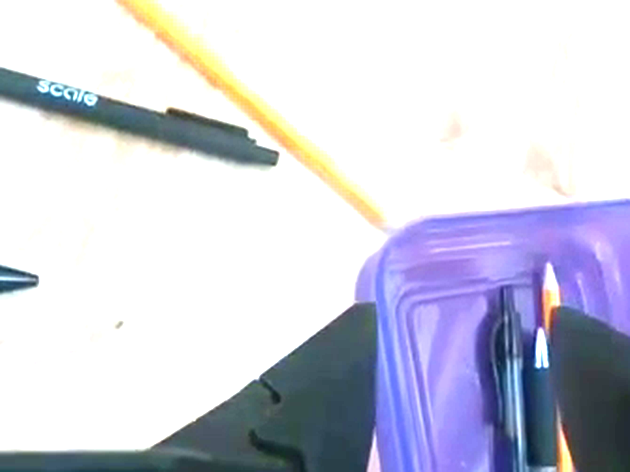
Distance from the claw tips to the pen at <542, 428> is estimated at 15.6 cm.
